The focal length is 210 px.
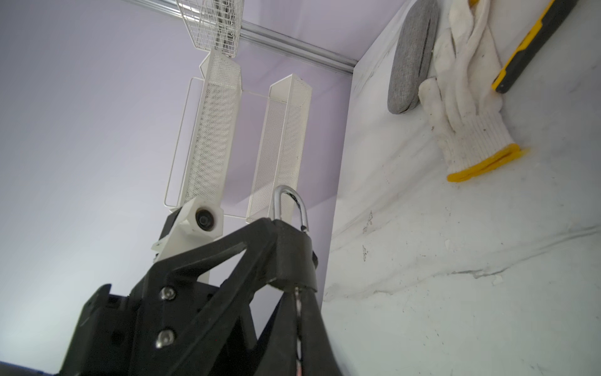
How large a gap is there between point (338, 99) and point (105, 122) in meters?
0.62

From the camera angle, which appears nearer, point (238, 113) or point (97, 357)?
point (97, 357)

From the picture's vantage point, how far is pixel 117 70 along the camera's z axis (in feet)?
1.73

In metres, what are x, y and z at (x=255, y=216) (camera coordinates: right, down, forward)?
(-0.109, 0.084, 0.553)

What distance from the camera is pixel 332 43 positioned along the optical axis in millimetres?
600

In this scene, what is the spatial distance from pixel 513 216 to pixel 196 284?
258 mm

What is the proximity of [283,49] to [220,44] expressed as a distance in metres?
0.22

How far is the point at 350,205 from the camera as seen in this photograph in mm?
493

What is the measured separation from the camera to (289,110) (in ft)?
1.48

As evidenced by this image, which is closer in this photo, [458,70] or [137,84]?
[458,70]

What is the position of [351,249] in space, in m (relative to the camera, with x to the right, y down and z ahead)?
(0.117, 0.135, 0.453)

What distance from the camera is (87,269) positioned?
0.49 m

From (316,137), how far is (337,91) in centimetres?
15.7

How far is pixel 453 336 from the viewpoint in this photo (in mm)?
216

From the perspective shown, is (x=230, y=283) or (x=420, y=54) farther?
(x=420, y=54)

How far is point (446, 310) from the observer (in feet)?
0.75

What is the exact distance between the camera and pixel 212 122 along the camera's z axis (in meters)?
0.51

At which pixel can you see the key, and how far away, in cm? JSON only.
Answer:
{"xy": [297, 312], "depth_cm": 8.0}

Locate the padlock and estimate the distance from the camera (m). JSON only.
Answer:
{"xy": [294, 260], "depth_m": 0.102}
